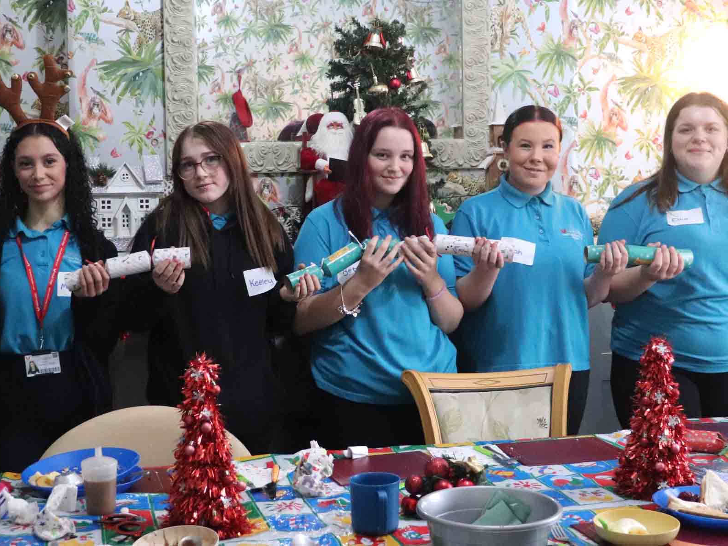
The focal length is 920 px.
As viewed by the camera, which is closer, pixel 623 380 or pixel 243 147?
pixel 623 380

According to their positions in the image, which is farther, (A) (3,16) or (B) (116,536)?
(A) (3,16)

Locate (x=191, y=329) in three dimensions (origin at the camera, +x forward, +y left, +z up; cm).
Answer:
(220, 42, -14)

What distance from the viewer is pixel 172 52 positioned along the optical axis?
349cm

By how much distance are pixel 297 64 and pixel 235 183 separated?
1.79 metres

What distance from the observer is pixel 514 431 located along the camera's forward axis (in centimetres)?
210

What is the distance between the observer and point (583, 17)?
418 centimetres

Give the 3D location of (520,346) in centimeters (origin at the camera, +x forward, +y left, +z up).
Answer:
(245, -41, -19)

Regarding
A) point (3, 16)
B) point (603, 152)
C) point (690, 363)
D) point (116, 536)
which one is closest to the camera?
point (116, 536)

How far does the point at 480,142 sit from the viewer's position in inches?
153

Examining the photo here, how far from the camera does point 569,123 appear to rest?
13.5 feet

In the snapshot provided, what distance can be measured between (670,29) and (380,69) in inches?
64.1

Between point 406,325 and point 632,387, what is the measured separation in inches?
24.7

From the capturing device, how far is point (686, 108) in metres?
2.50

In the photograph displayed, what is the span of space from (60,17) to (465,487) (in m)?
2.85

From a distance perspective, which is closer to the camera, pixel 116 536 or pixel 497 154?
pixel 116 536

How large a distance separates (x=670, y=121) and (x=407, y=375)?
108 centimetres

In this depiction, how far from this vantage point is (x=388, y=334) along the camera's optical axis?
2.28 metres

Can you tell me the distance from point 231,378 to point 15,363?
20.1 inches

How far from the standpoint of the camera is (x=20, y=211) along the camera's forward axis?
219 cm

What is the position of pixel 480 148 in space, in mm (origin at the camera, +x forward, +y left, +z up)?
(3888, -482, 519)

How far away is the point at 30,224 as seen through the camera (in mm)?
2177

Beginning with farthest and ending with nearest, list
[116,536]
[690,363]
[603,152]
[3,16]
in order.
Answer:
1. [603,152]
2. [3,16]
3. [690,363]
4. [116,536]
